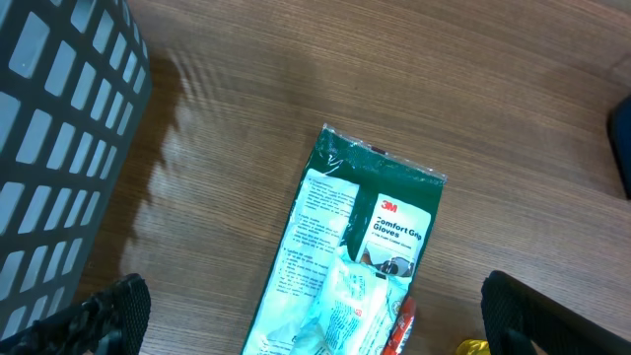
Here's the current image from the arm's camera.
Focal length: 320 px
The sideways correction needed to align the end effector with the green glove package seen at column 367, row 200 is 4.8 centimeters to the right.
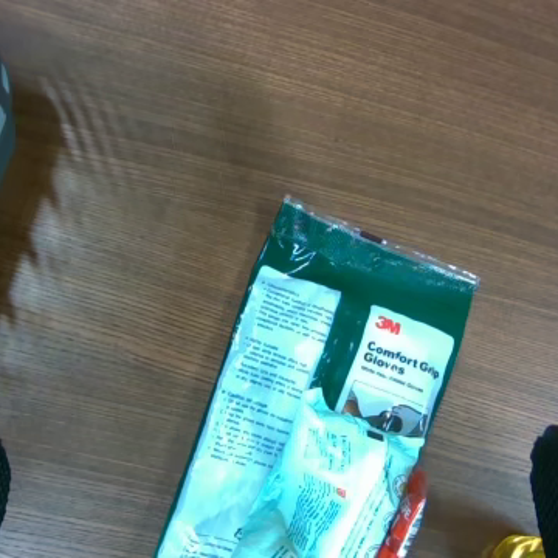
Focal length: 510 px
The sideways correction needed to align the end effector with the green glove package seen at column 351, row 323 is 4.8 centimeters to the right.
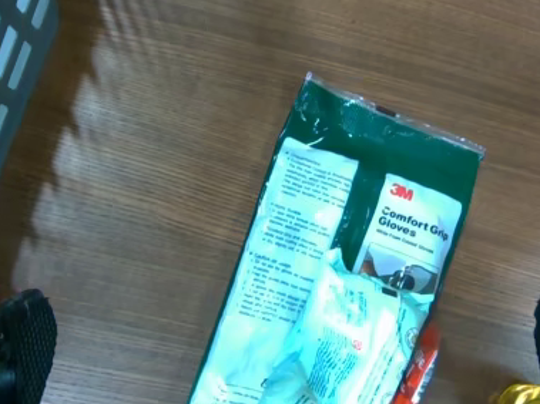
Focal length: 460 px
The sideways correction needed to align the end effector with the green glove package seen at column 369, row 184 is 4.8 centimeters to the right.
